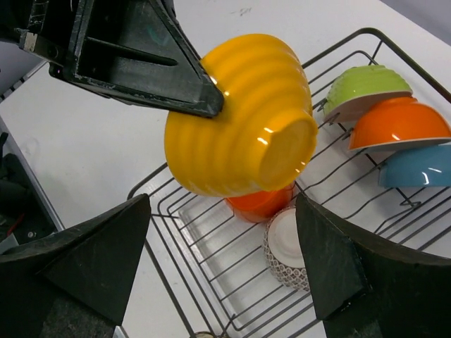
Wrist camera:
To place the green bowl at (363, 87) at the yellow bowl at (239, 115), the robot would have to move it horizontally to the left in the image.
The horizontal direction the blue bowl at (419, 165) must move in the image to reach the yellow bowl at (239, 115) is left.
With the blue bowl at (419, 165) as reference, camera depth of the yellow bowl at (239, 115): closer.
The depth of the yellow bowl at (239, 115) relative to the green bowl at (363, 87), from the camera's perspective: closer.
Compared with the orange bowl at (397, 124), the yellow bowl at (239, 115) sits to the left in the photo.
Pushing the orange bowl at (397, 124) to the yellow bowl at (239, 115) moves it, in depth from the camera, closer
Toward the green bowl at (363, 87), the blue bowl at (419, 165) must move in the image in this vertical direction: up.
